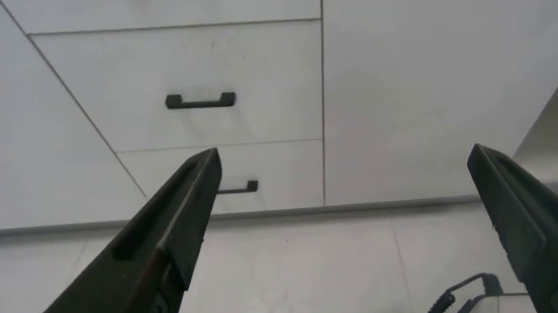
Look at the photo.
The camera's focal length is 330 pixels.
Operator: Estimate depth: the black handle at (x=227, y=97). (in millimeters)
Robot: 500
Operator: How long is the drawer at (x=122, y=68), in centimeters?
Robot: 37.3
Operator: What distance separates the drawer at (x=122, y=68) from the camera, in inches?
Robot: 18.2
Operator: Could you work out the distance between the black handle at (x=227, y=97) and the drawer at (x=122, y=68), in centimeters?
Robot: 14.8
